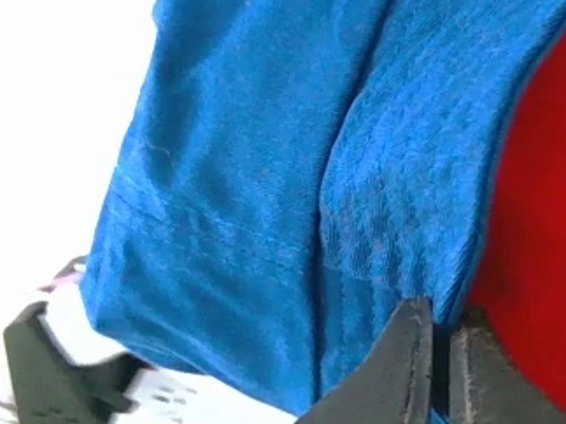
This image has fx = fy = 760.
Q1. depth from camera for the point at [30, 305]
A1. Roughly 585 millimetres

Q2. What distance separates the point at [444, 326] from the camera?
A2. Roughly 126 millimetres

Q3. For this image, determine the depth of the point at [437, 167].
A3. Roughly 135 millimetres

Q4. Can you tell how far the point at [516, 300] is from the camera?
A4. Roughly 141 millimetres

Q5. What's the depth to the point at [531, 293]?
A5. Roughly 140 millimetres

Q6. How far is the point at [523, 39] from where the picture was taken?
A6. Roughly 129 millimetres

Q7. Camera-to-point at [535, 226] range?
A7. Roughly 141 millimetres

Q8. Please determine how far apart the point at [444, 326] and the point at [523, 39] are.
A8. Roughly 52 millimetres

